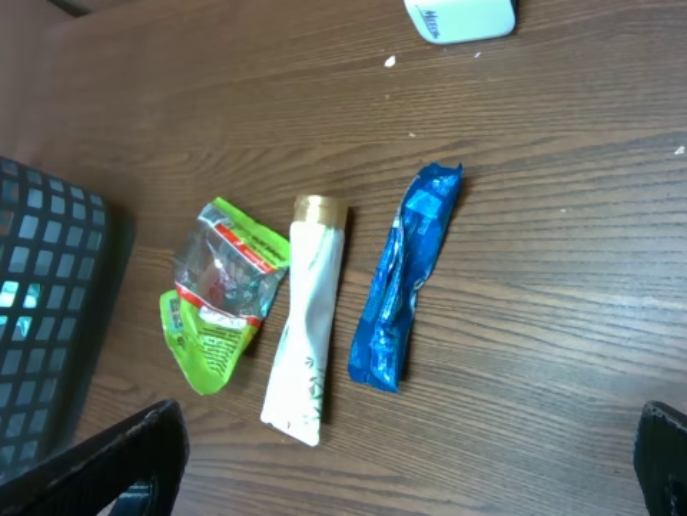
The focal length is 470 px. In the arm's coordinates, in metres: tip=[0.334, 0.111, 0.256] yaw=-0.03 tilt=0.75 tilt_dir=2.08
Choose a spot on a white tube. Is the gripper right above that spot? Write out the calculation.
White tube: at (292, 406)
Where the gripper would land: (570, 373)
Gap right in the picture ≈ -0.228 m
Gap up in the picture ≈ -0.033 m
Picture right, in the arm's axes = (cos(yaw), sin(yaw)) = (cos(-0.03), sin(-0.03)) = (1.000, -0.030)
Picture up, in the arm's axes = (-sin(yaw), cos(yaw)) = (0.030, 1.000)
Move = gap right × picture right + gap up × picture up = -0.228 × (1.000, -0.030) + (-0.033) × (0.030, 1.000) = (-0.229, -0.026) m
Goal = tip + move = (0.334, 0.111) + (-0.229, -0.026) = (0.105, 0.085) m
Distance to move = √((-0.229)² + (-0.026)²) = 0.230 m
Lined up (within 0.02 m)? 0.230 ≥ 0.02, so no
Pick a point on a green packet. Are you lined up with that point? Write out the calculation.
Green packet: at (232, 260)
Where the gripper would land: (570, 373)
Gap right in the picture ≈ -0.310 m
Gap up in the picture ≈ 0.102 m
Picture right, in the arm's axes = (cos(yaw), sin(yaw)) = (cos(-0.03), sin(-0.03)) = (1.000, -0.030)
Picture up, in the arm's axes = (-sin(yaw), cos(yaw)) = (0.030, 1.000)
Move = gap right × picture right + gap up × picture up = -0.310 × (1.000, -0.030) + 0.102 × (0.030, 1.000) = (-0.307, 0.111) m
Goal = tip + move = (0.334, 0.111) + (-0.307, 0.111) = (0.027, 0.222) m
Distance to move = √((-0.307)² + 0.111²) = 0.326 m
Lined up (within 0.02 m)? 0.326 ≥ 0.02, so no
